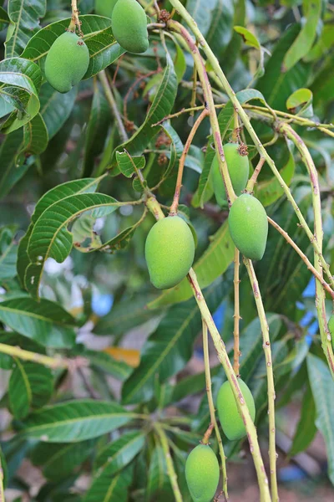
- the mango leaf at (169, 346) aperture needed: 2.1 in
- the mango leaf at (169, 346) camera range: 41.0 in
